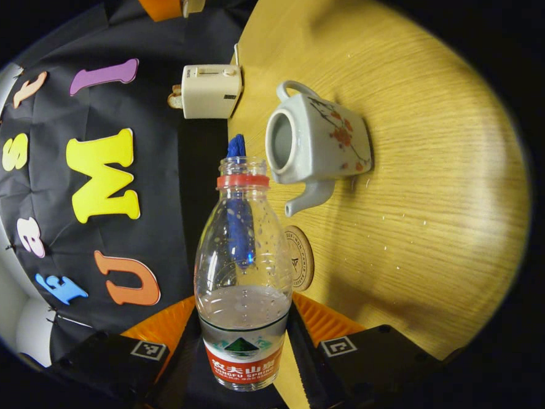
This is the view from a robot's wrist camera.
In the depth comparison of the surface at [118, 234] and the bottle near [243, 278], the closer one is the bottle near [243, 278].
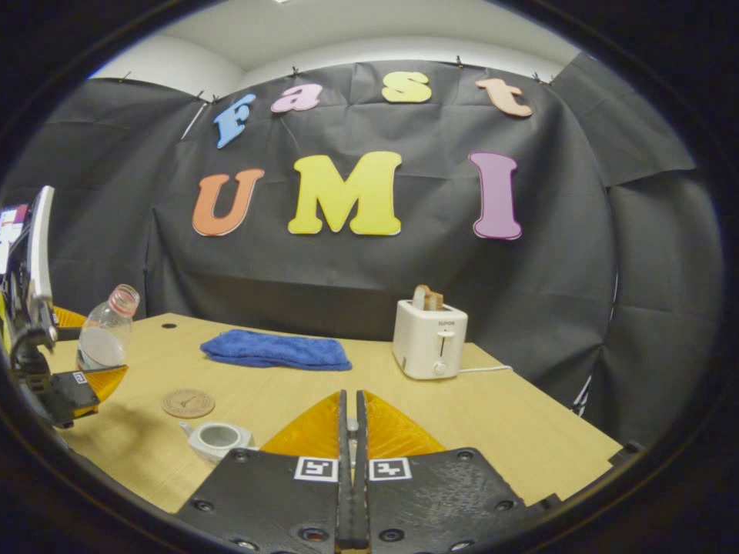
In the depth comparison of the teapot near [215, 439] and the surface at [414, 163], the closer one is the teapot near [215, 439].
